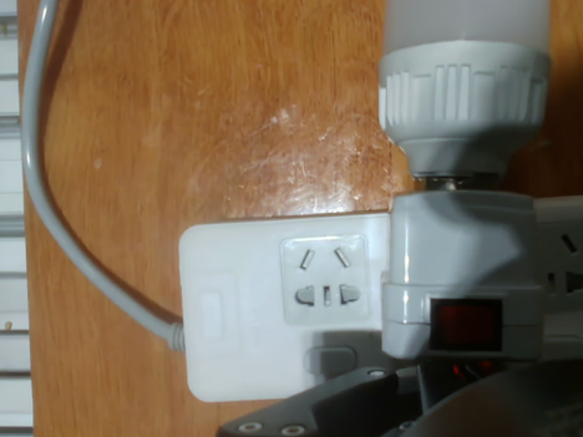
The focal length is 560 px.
Prompt: Before I do anything, I need to know how wide the red switch is. Give it in cm.
Response: 1.8

Prompt: Which has more distance from the camera: the white bulb holder or the socket?
Response: socket

Prompt: what depth is the red switch at
Give it in cm.
Response: 14.9

